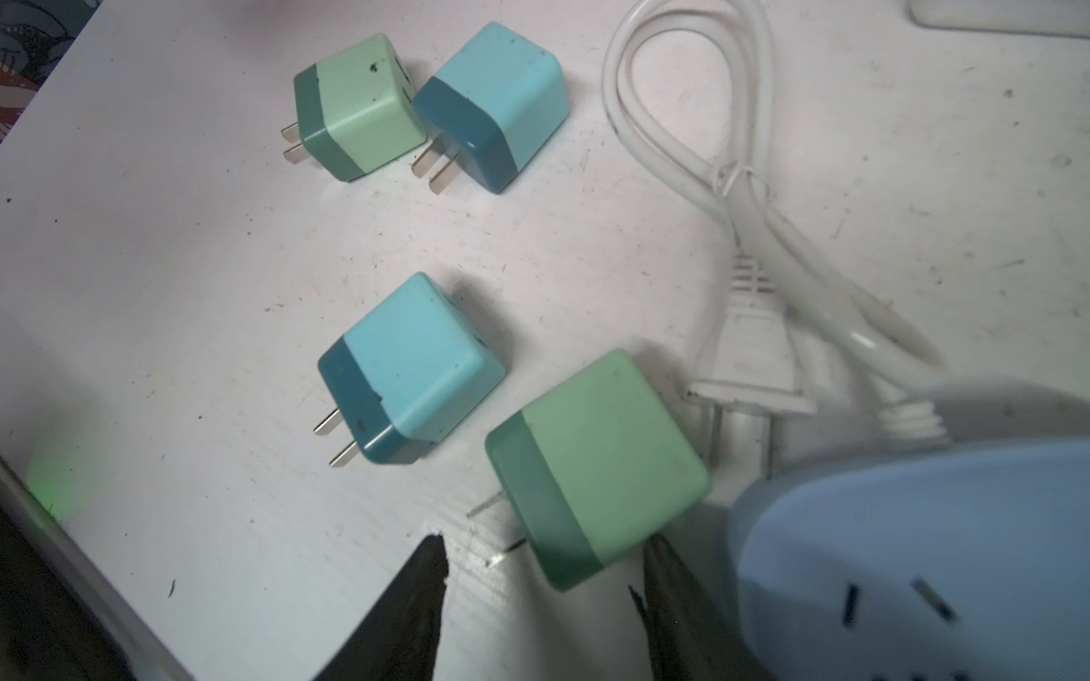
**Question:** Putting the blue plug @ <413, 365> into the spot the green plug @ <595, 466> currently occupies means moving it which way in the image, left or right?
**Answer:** right

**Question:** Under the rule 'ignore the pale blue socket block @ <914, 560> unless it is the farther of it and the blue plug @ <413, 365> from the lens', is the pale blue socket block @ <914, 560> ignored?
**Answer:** yes

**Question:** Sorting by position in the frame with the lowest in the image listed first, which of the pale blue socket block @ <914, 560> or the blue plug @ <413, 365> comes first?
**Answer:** the pale blue socket block

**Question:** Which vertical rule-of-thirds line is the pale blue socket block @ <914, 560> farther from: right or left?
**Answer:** left

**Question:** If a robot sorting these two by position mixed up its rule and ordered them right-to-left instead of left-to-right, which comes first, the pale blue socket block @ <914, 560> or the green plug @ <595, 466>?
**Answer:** the pale blue socket block

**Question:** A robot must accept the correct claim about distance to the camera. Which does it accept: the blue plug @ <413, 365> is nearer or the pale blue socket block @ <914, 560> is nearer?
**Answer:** the pale blue socket block is nearer

